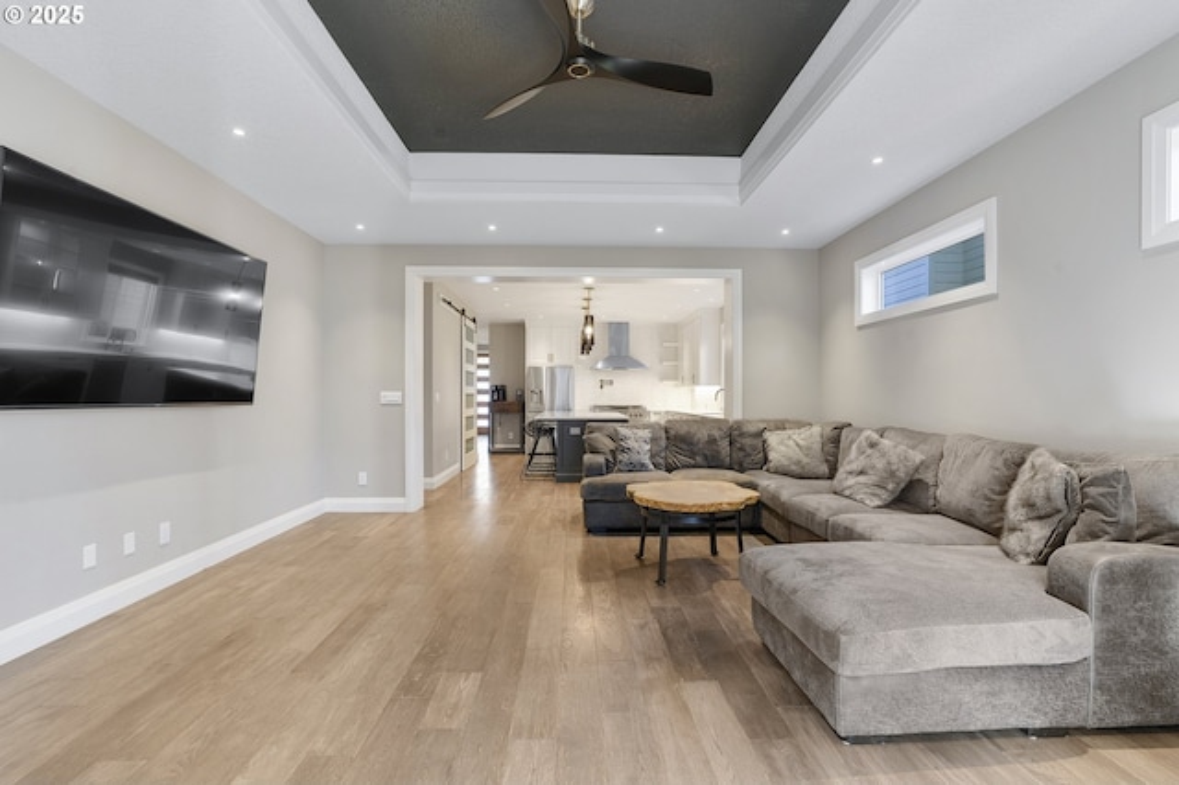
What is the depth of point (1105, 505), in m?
2.027
